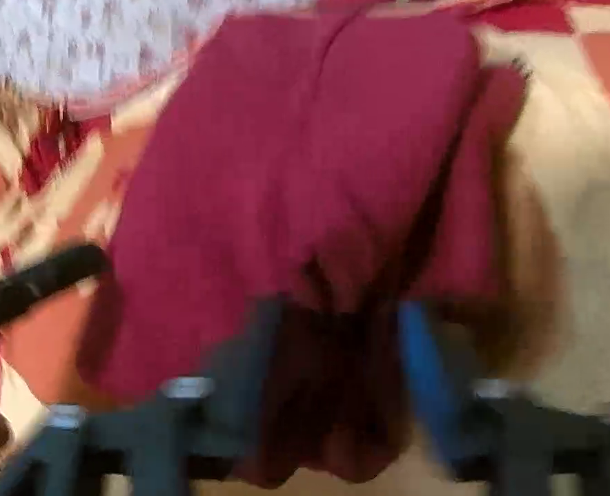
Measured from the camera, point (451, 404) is 0.076m away.
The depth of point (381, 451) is 0.142m.
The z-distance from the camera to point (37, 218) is 0.430m.
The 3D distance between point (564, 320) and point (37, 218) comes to 0.511m.
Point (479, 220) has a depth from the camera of 0.152m.
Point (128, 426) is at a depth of 0.072m.
